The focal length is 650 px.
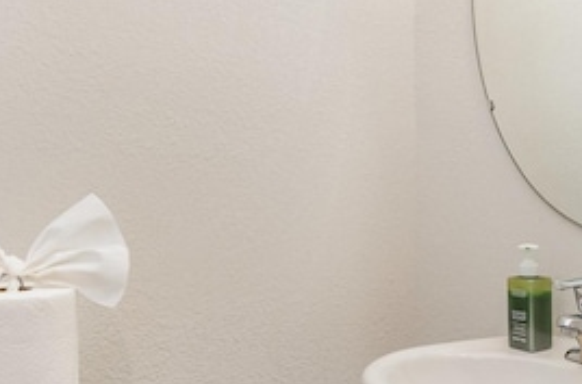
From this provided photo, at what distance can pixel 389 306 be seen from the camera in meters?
1.27

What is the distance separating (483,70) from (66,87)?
70 centimetres

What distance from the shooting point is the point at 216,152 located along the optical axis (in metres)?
1.07

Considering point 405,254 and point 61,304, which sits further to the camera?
point 405,254

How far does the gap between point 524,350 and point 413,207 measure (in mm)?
393

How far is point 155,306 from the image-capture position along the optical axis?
1.00 meters

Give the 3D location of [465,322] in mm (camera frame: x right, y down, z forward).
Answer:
(326, 243, 1187)

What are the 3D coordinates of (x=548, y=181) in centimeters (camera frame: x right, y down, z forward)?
(42, -2, 106)

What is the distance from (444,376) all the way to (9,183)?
27.2 inches

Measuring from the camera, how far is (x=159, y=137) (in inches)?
40.2

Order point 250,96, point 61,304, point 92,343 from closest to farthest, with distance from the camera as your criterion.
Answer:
point 61,304
point 92,343
point 250,96

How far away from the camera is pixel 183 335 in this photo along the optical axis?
3.38 ft

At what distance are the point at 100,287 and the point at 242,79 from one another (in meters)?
0.49

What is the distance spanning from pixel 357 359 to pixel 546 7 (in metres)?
0.71

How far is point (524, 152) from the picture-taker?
3.57 feet

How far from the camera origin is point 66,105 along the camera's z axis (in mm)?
946

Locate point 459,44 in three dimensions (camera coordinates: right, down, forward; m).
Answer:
(0.32, -0.28, 1.23)

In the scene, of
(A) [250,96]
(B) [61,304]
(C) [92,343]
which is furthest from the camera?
(A) [250,96]

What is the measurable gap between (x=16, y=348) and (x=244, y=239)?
0.49 metres

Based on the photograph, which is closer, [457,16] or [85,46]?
[85,46]

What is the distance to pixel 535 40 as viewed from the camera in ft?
3.57

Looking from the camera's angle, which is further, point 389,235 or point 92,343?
point 389,235

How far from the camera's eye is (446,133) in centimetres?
124
